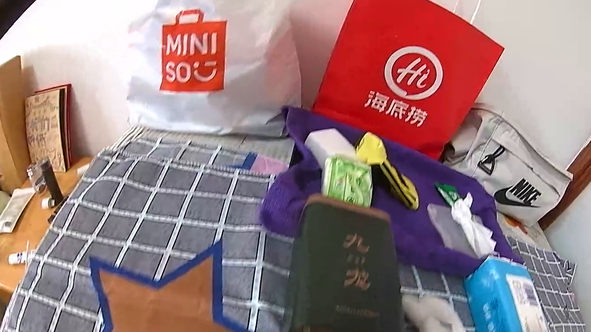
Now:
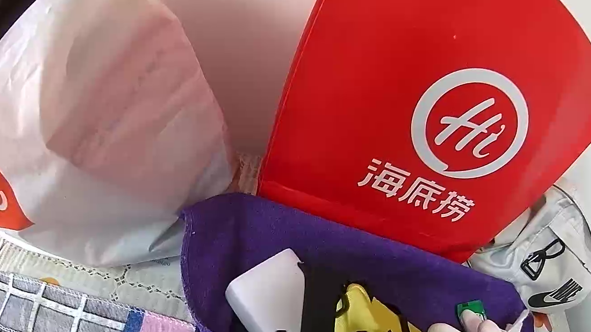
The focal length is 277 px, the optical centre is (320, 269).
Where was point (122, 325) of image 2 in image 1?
[244, 157]
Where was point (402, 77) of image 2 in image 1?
[377, 54]
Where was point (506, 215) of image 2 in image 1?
[450, 122]
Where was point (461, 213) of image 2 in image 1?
[421, 120]
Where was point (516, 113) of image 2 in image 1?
[433, 63]
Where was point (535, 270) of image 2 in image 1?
[489, 168]
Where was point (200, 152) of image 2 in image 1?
[293, 84]
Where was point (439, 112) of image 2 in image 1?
[396, 67]
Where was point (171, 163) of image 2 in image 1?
[285, 84]
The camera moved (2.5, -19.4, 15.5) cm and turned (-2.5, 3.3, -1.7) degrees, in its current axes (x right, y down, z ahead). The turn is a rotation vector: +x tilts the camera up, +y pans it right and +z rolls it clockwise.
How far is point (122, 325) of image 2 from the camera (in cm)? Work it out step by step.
In image 1: (244, 157)
Lens distortion: too large to triangulate
Depth by eye ≈ 14.9 cm
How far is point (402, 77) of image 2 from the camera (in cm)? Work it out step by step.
In image 1: (377, 54)
Lens distortion: too large to triangulate
Depth by eye ≈ 11.8 cm
